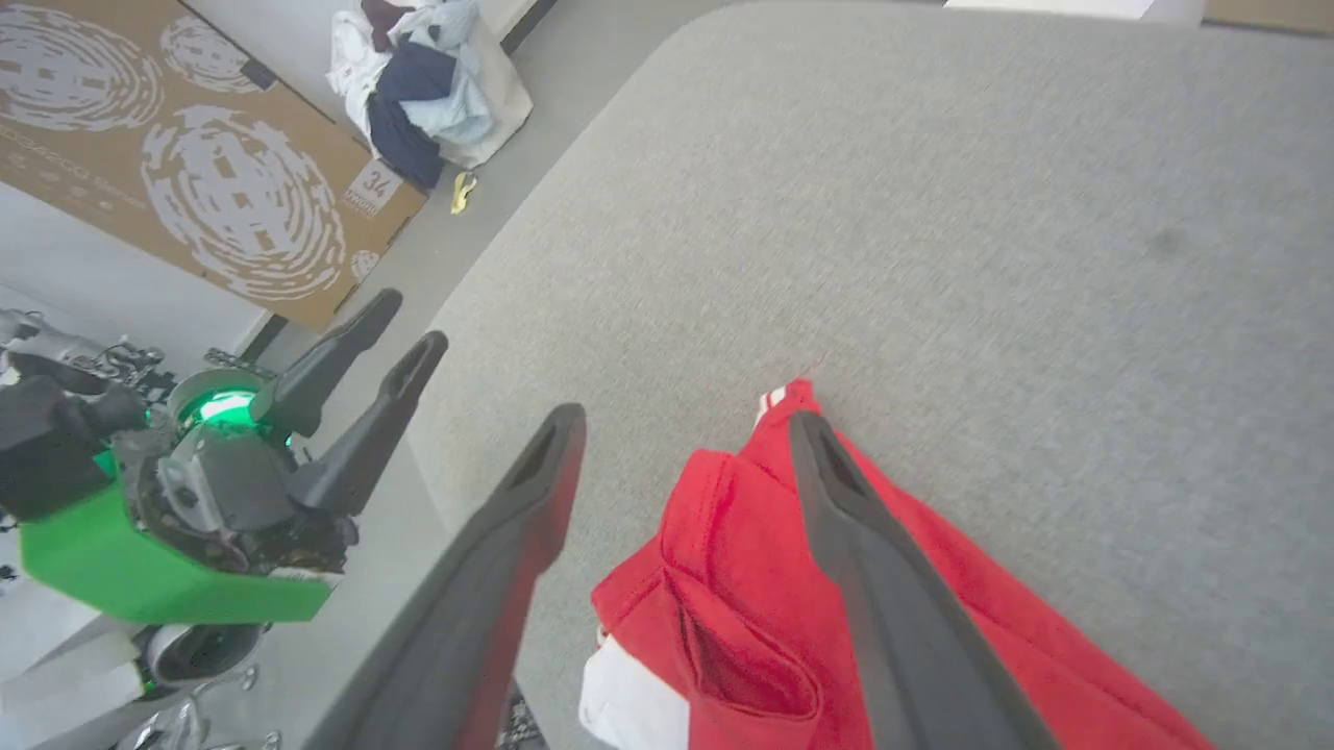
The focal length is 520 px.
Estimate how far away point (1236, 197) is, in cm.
19.5
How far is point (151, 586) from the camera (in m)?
0.168
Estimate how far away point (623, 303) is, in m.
0.347
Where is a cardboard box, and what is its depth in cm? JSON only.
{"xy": [178, 177], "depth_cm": 137.6}
